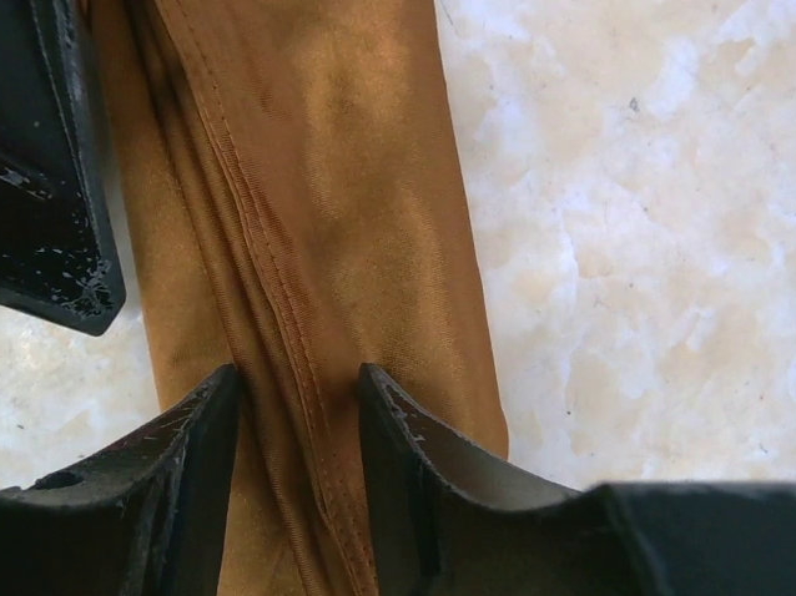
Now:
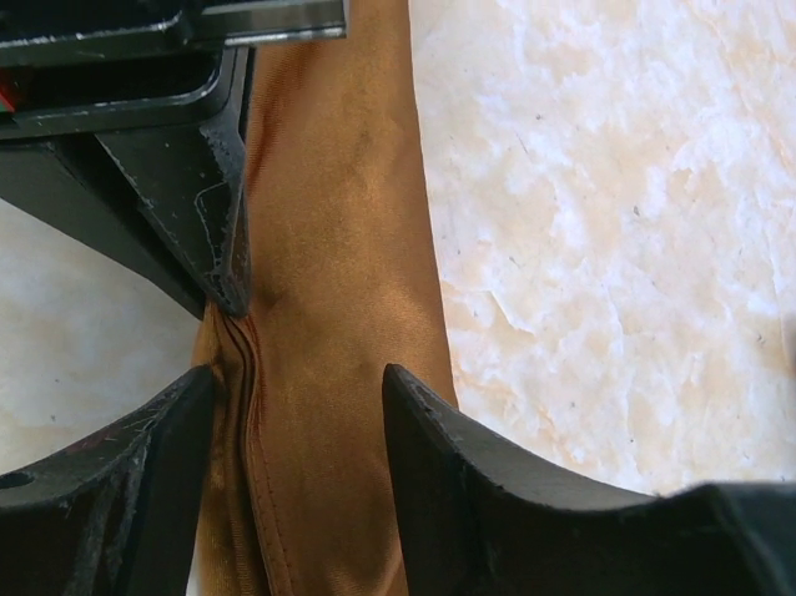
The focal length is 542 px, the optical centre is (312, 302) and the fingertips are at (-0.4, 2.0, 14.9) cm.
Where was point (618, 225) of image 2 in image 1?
[597, 125]
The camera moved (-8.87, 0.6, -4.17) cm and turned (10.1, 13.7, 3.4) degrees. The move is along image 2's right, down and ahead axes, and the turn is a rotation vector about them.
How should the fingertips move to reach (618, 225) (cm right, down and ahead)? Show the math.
Match in image 1: (597, 125)
Lens distortion: small
Corrected for the turn = (597, 125) rotated by (-10.1, -13.7, -3.4) degrees = (433, 226)
Disparity in x = 433 − 618 = -185 px
Pixels from centre = 433 − 312 = 121 px
Depth = (focal length × move right − pixels from centre × move ahead) ÷ disparity = (542 × (-8.87) − 121 × (-4.17)) ÷ (-185) = (-4807.54 − (-504.57)) ÷ (-185) = -4302.97 ÷ (-185) = 23.3 cm
Right of the camera = (x − centre x) × depth ÷ focal length = (618 − 312) × 23.3 ÷ 542 = 13.2 cm
Down from the camera = (y − centre y) × depth ÷ focal length = (225 − 302) × 23.3 ÷ 542 = -3.3 cm
Offset = (right, down, depth) − fingertips = (13.2, -3.3, 23.3) − (-0.4, 2.0, 14.9) = (13.6, -5.3, 8.4) cm
Between the fingers? no
